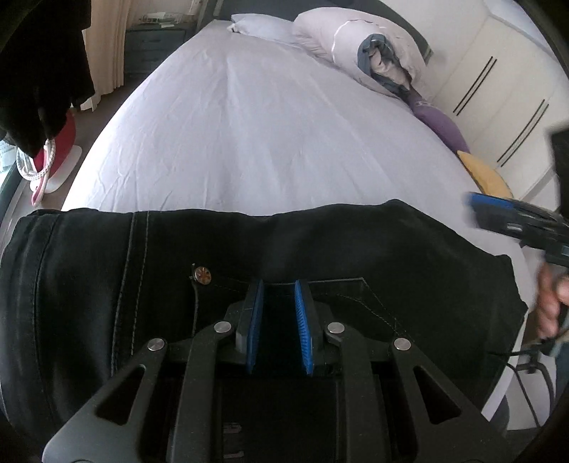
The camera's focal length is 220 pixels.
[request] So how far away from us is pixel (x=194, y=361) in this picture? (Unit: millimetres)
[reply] Approximately 61 millimetres.
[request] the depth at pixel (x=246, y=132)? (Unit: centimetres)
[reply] 28.8 centimetres.
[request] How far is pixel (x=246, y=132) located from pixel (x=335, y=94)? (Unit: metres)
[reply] Straight line: 0.404 metres.
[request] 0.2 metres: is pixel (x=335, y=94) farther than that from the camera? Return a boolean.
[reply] true
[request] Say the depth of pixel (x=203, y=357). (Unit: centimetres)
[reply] 6.4 centimetres or so.
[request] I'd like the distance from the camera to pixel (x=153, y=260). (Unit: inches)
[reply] The depth is 5.5 inches.
